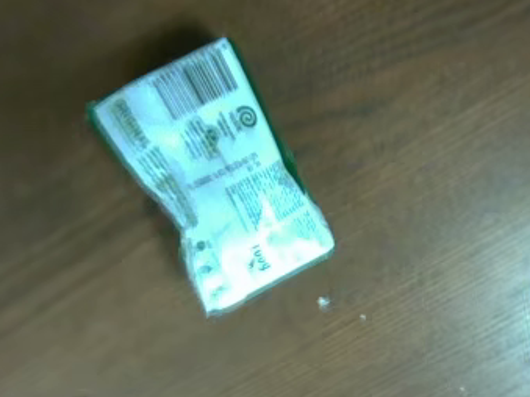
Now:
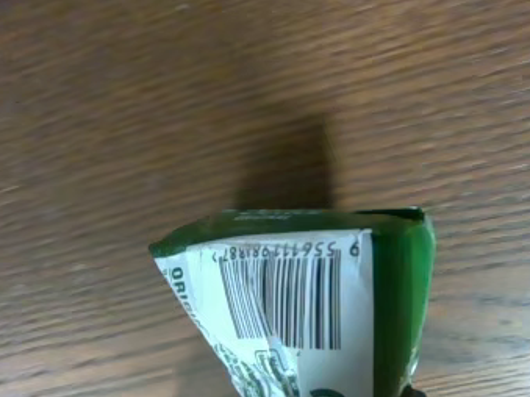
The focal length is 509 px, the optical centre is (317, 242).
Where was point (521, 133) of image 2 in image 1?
[252, 30]
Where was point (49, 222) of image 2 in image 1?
out of view
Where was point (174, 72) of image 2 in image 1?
[45, 51]
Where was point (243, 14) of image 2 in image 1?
[75, 6]
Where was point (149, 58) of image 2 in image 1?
[27, 47]
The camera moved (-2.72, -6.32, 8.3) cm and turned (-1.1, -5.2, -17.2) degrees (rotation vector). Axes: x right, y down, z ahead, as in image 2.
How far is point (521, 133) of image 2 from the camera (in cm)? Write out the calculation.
Same point in image 1: (252, 30)
Lens distortion: small
Corrected for the turn = (252, 30) rotated by (1.1, 5.2, 17.2) degrees = (365, 16)
Parallax in x = 365 - 521 = -156 px
Pixels from centre = 365 - 317 = 48 px
Depth = (focal length * move right - pixels from centre * move ahead) / parallax = (509 * (-2.72) - 48 * 8.3) / (-156) = (-1384.48 - 398.4) / (-156) = -1782.88 / (-156) = 11.4 cm
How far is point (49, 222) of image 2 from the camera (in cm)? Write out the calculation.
Same point in image 1: out of view, so can't triangulate
Depth: about 13.0 cm
